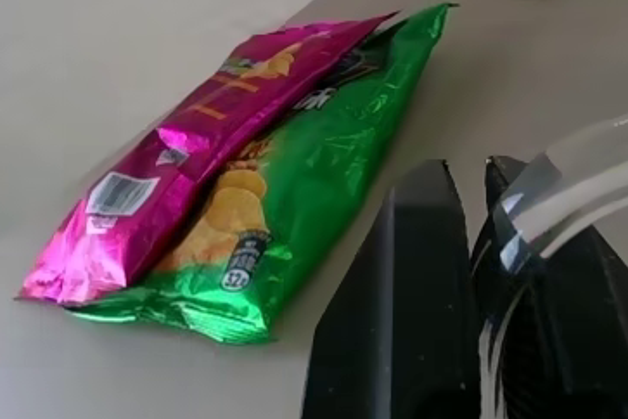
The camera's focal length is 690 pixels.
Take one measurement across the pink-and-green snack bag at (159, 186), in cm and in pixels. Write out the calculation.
Real span ≈ 20.8 cm
Opposite edges: (51, 301), (313, 24)
Span in pixels = √((313 - 51)² + (301 - 24)²) = 381 px
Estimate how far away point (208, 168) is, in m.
0.305
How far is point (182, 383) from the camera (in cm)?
25.3
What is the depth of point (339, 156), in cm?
29.4
